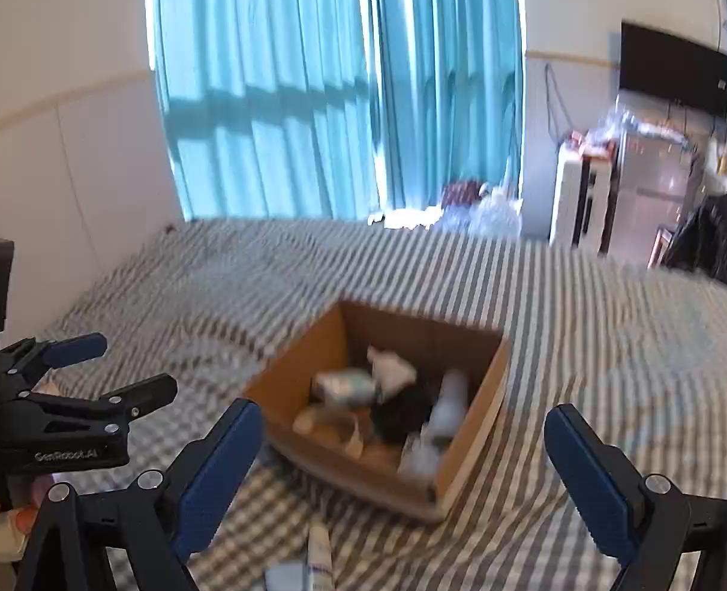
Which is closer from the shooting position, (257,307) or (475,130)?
(257,307)

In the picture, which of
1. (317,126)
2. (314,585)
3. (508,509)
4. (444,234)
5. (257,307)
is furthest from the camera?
(317,126)

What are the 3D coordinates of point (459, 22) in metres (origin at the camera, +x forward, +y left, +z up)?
(1.753, -0.532, 1.674)

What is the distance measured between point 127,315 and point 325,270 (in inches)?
17.84

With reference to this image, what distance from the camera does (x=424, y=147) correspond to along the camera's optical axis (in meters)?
2.29

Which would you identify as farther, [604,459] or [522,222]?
[522,222]

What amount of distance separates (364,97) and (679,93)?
1.91 metres

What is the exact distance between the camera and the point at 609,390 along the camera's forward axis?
1.213ft

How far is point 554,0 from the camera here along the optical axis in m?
1.37

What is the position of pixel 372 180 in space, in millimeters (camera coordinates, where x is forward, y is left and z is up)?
(2360, -47, 757)

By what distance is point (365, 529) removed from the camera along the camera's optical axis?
0.31m

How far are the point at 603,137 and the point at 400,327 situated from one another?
72.64 inches

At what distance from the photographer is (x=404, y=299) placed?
0.60 m

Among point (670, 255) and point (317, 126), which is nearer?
point (670, 255)

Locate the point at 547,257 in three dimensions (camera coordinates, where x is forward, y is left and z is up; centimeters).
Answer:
(61.1, -33.2, 7.0)

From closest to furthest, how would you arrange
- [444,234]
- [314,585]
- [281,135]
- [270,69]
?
[314,585] < [444,234] < [270,69] < [281,135]

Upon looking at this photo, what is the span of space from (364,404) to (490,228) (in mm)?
1415

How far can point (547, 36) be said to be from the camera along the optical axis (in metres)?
1.52

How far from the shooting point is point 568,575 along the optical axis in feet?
0.62

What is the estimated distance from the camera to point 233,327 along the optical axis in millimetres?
541

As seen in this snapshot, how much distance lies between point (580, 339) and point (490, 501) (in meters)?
0.28

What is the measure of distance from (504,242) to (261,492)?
0.58m

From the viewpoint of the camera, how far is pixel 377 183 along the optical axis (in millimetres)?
2437
